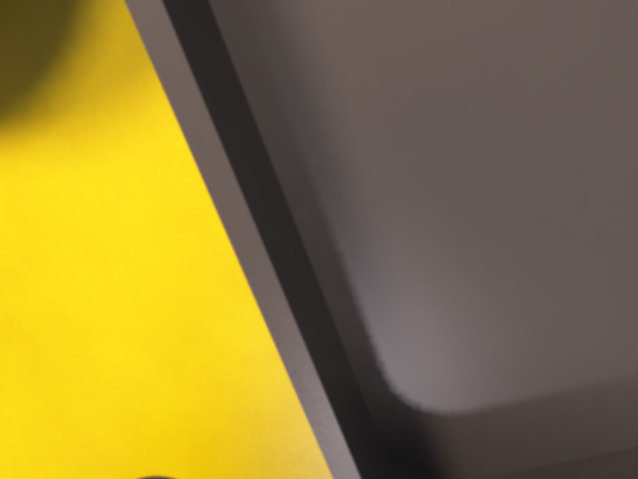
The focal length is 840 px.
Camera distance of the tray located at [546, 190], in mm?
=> 186 mm
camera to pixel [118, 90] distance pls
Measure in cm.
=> 18.3 cm
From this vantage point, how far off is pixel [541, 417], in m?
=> 0.219 m
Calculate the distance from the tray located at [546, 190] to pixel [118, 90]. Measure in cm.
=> 9.7 cm
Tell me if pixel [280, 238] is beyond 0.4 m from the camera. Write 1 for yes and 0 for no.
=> 0
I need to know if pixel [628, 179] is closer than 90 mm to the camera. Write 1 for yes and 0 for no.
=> 0
